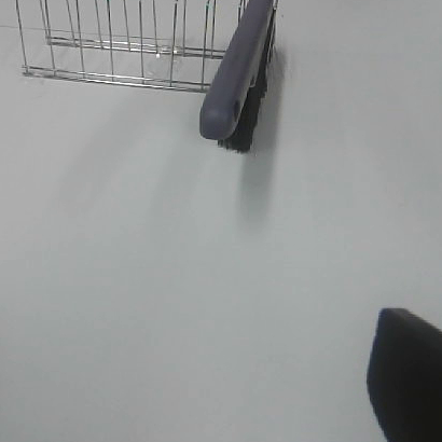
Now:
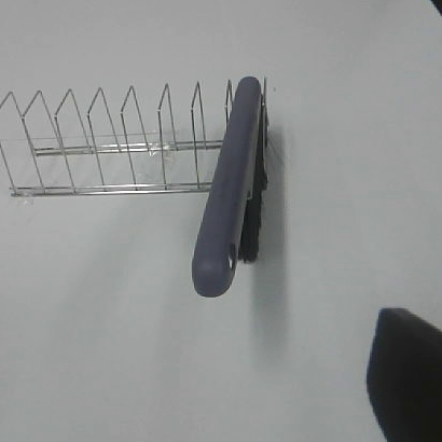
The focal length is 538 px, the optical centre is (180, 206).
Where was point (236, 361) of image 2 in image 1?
[222, 225]
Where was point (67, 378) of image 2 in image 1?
[68, 222]
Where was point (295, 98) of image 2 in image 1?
[302, 26]
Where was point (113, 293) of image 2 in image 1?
[115, 163]
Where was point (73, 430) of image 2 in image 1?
[71, 260]
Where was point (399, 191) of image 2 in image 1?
[386, 111]
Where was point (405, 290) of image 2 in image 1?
[379, 187]
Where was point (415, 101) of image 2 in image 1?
[412, 41]
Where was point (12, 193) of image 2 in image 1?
[24, 72]
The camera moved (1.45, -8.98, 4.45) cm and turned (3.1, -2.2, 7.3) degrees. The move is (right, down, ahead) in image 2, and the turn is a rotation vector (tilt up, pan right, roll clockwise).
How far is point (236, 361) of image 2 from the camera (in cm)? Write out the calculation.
In image 1: (222, 225)
Lens distortion: small
Corrected for the turn = (222, 225) rotated by (-3.1, 2.2, -7.3) degrees = (247, 247)
Disparity in y = 247 − 361 = -114 px
Pixels from centre = 247 − 206 = 41 px
Depth = (focal length × move down − pixels from centre × move ahead) / disparity = (538 × (-8.98) − 41 × 4.45) / (-114) = (-4831.24 − 182.45) / (-114) = -5013.69 / (-114) = 44.0 cm
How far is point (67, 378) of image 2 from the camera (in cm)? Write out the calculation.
In image 1: (68, 222)
Lens distortion: small
Corrected for the turn = (68, 222) rotated by (-3.1, 2.2, -7.3) degrees = (94, 264)
Disparity in y = 264 − 378 = -114 px
Pixels from centre = 264 − 206 = 58 px
Depth = (focal length × move down − pixels from centre × move ahead) / disparity = (538 × (-8.98) − 58 × 4.45) / (-114) = (-4831.24 − 258.1) / (-114) = -5089.34 / (-114) = 44.6 cm
